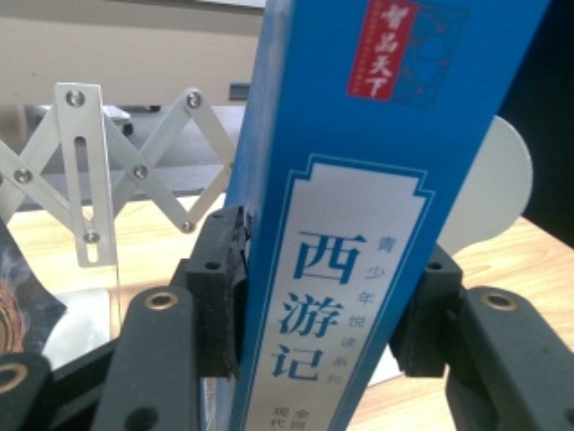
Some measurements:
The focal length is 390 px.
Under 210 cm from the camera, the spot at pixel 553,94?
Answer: Yes
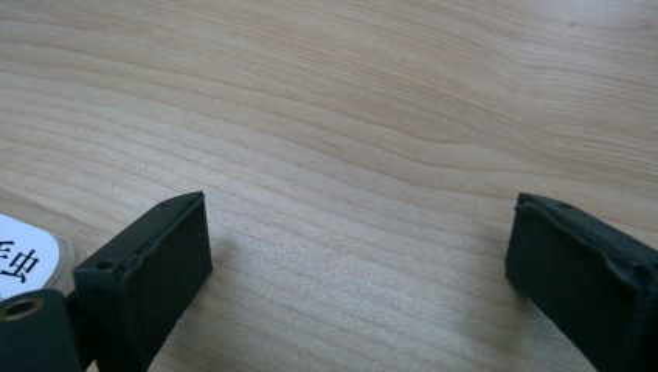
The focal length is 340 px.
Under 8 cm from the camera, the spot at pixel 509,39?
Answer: No
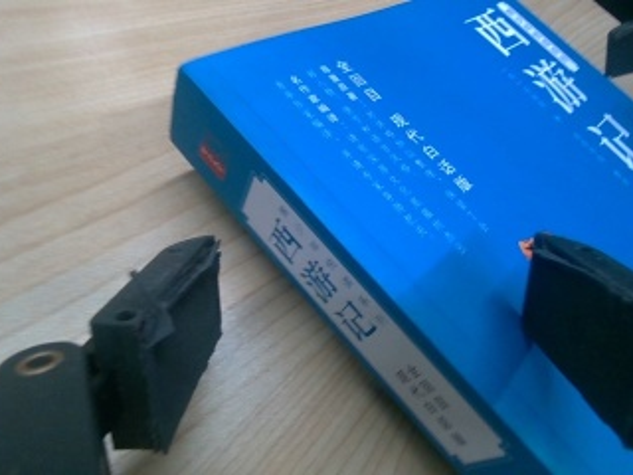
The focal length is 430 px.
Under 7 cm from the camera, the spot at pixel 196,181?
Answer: No
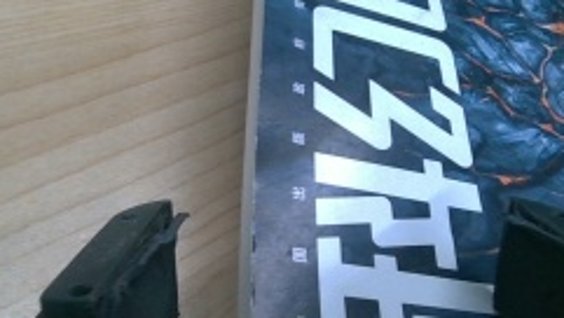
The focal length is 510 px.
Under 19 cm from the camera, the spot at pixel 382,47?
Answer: Yes
